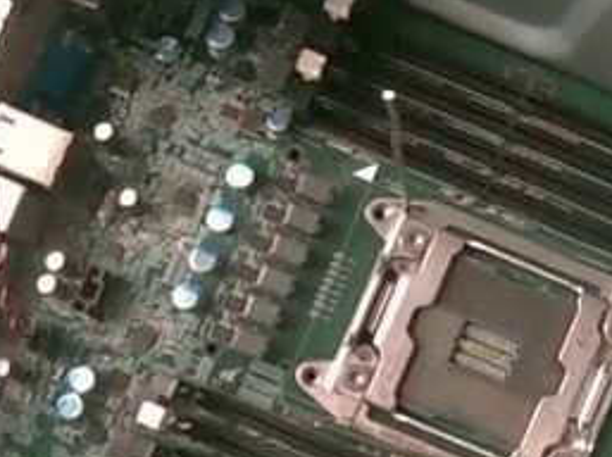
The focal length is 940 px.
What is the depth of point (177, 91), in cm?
29.8
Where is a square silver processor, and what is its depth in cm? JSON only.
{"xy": [486, 351], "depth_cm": 29.5}
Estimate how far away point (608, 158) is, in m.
0.30
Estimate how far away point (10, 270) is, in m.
0.29
